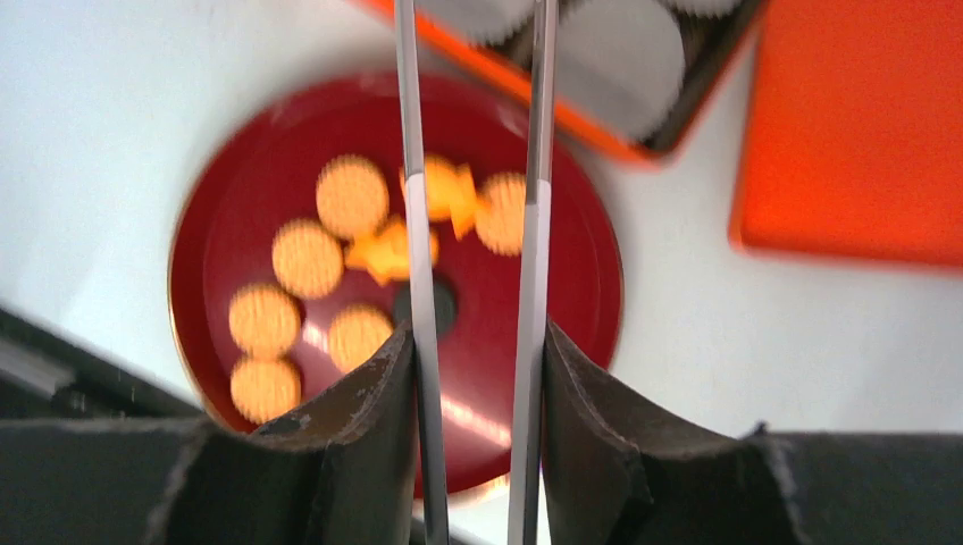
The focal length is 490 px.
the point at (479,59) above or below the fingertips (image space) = above
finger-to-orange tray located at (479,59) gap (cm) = 18.2
